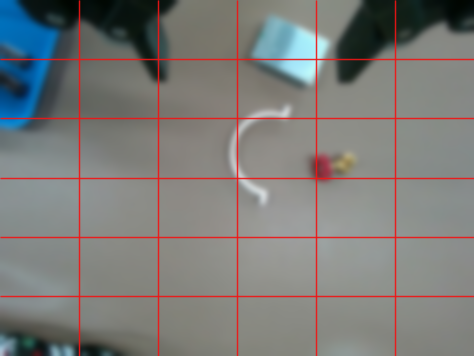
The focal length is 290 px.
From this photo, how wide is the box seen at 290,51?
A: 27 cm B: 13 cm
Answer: B: 13 cm
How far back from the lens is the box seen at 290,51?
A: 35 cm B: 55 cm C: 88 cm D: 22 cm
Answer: B: 55 cm
